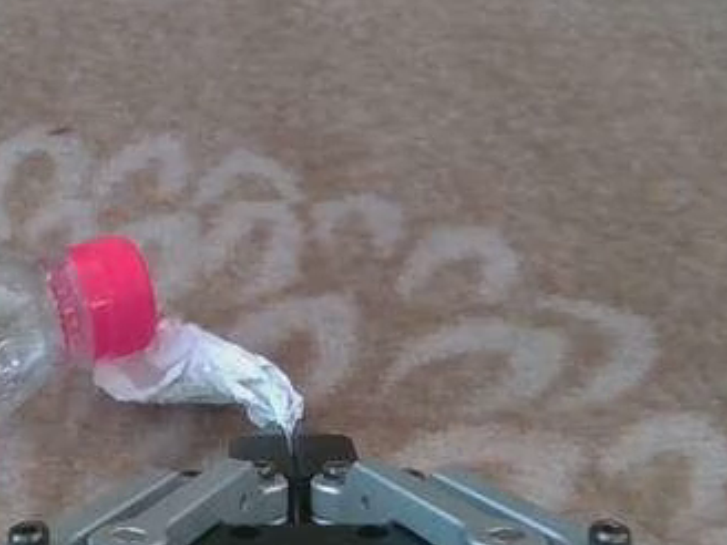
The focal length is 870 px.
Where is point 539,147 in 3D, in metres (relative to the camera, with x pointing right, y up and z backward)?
(0.074, 0.054, -0.384)

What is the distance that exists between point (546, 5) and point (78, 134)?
0.979ft

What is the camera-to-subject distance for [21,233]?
28.6 cm

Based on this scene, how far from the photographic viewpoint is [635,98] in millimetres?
434

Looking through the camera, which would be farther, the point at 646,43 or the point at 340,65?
the point at 646,43

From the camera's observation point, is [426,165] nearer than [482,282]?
No

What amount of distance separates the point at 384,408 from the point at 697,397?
0.10 meters

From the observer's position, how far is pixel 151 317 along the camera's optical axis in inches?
8.79

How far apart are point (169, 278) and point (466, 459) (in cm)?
11.1

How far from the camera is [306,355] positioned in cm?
26.4

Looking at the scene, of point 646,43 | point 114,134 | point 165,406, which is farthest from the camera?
point 646,43

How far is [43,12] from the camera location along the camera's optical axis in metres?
0.42

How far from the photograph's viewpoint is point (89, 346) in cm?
22.3

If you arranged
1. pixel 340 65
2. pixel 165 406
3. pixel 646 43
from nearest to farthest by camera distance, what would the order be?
pixel 165 406 → pixel 340 65 → pixel 646 43

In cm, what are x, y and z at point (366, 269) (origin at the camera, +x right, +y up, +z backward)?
(0.0, 0.1, -30.1)

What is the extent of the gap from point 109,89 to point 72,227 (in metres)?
0.10

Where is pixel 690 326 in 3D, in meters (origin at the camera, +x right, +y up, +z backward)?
(0.106, -0.018, -0.304)

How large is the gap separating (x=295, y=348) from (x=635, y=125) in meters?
0.23

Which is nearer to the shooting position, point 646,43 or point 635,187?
point 635,187

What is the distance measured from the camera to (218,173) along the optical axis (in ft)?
1.09

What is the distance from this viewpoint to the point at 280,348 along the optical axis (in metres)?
0.26

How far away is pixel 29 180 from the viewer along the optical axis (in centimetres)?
31.1

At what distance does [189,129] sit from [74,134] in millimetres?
47
